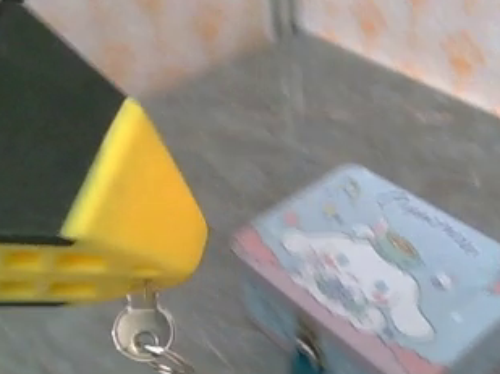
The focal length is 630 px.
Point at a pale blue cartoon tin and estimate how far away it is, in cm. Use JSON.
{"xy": [400, 285], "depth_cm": 39.8}
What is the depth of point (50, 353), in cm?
48.1
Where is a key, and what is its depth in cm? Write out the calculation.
Position in the image: (138, 332)
Edges: (116, 350), (173, 328)
Size in pixels = sqrt((173 - 116)^2 + (350 - 328)^2) = 61 px
True size ≈ 1.4 cm
Distance from the camera = focal length * true size / size in pixels = 630 * 1.4 / 61 = 14.5 cm
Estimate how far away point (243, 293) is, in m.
0.51
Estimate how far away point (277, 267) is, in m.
0.42
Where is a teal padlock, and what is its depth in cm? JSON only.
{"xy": [306, 371], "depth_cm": 42.3}
